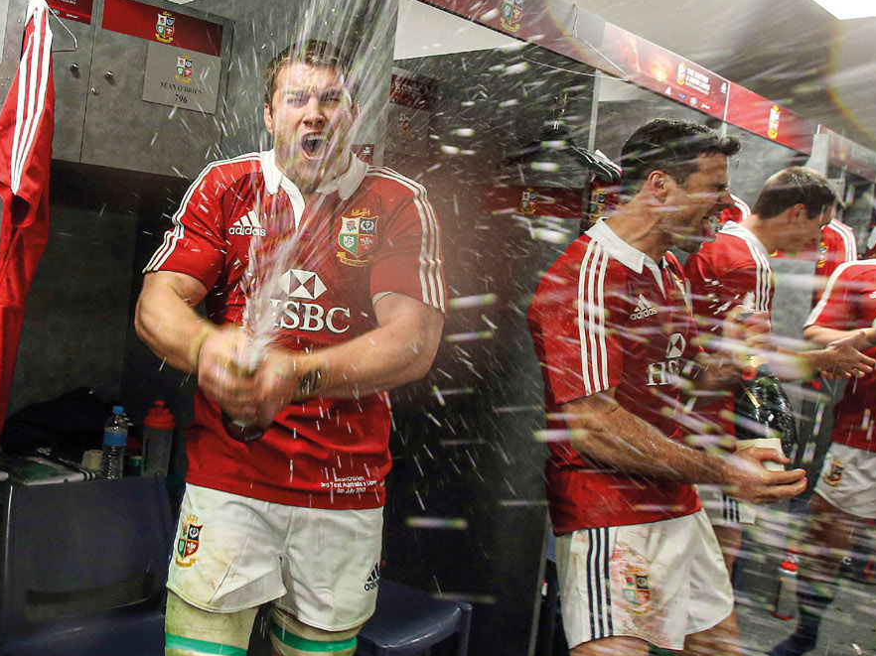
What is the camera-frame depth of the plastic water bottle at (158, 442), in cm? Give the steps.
Edge pixels: (160, 399), (155, 475)
True span parallel to the image plane ≈ 14.6 cm
Span in pixels = √((160 - 155)² + (475 - 399)²) = 76 px
Focal length ≈ 660 px
Distance from the camera = focal length · true span / span in pixels = 660 · 14.6 / 76 = 126.8 cm
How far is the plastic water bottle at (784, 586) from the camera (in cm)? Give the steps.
Edge pixels: (791, 553), (782, 620)
True span parallel to the image plane ≈ 20.4 cm
Span in pixels = √((791 - 782)² + (620 - 553)²) = 68 px
Distance from the camera = focal length · true span / span in pixels = 660 · 20.4 / 68 = 198.0 cm
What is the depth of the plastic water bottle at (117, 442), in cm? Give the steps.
Edge pixels: (120, 405), (110, 479)
True span parallel to the image plane ≈ 13.7 cm
Span in pixels = √((120 - 110)² + (479 - 405)²) = 75 px
Distance from the camera = focal length · true span / span in pixels = 660 · 13.7 / 75 = 120.6 cm
